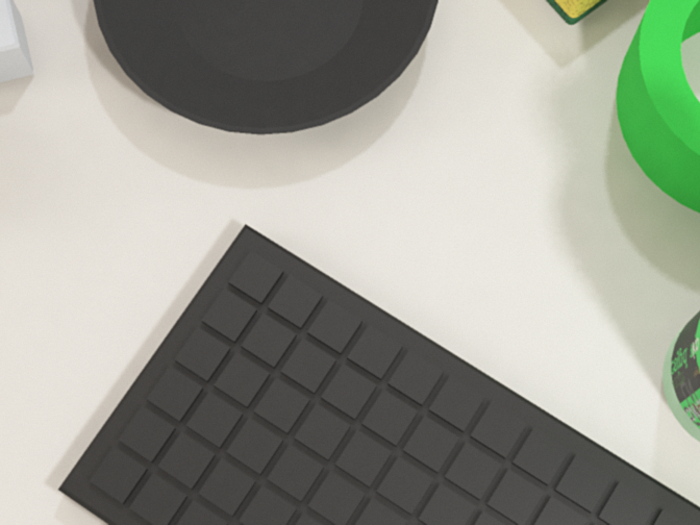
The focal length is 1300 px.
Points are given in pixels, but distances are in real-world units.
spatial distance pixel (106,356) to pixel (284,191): 4.0 in
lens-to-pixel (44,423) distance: 20.6 in
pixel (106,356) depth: 20.9 in
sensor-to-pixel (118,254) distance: 21.4 in
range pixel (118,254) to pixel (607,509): 8.8 in
